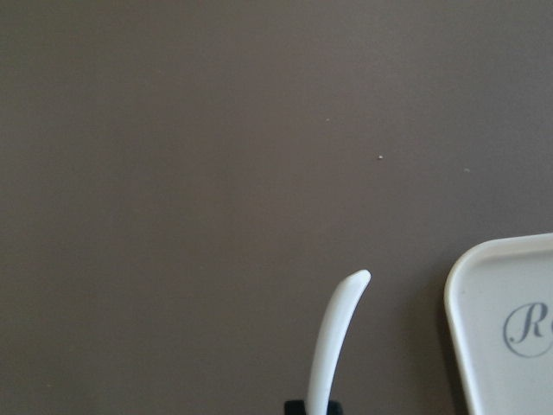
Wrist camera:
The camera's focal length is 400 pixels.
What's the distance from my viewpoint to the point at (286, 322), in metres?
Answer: around 0.233 m
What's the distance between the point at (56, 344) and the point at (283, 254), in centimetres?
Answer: around 15.1 cm
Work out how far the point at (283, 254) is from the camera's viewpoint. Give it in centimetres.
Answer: around 24.4 cm
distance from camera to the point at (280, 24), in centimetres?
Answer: around 29.2 cm
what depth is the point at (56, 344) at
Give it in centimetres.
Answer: around 24.7 cm
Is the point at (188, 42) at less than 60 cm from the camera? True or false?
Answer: true
